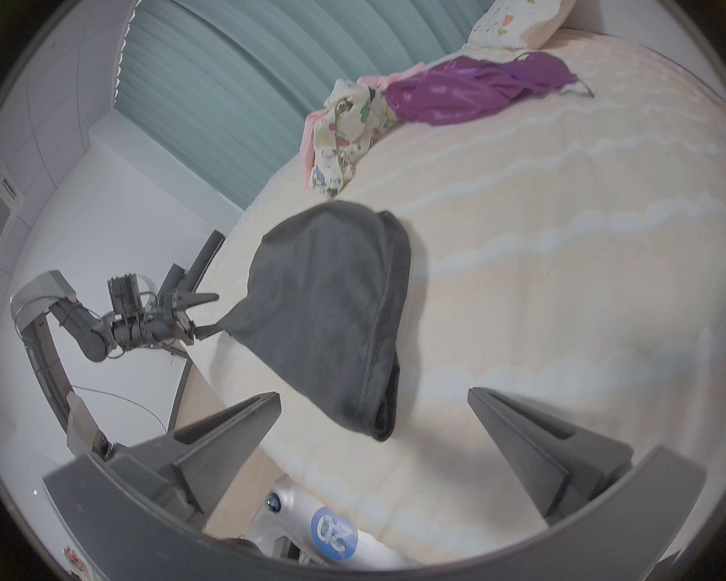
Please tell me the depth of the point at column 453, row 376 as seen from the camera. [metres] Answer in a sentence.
The z-distance from the camera to the point at column 453, row 376 is 0.096 metres.
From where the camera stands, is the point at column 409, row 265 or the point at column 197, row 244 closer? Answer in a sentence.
Comparing how far the point at column 409, row 265 and the point at column 197, row 244 are from the camera, the nearer is the point at column 409, row 265.
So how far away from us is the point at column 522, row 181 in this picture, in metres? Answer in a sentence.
From the viewpoint of this photo, the point at column 522, row 181 is 0.119 metres away.
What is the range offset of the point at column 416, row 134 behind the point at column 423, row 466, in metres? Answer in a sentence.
Taking the point at column 423, row 466 as the reference, the point at column 416, row 134 is farther away by 0.187 metres.
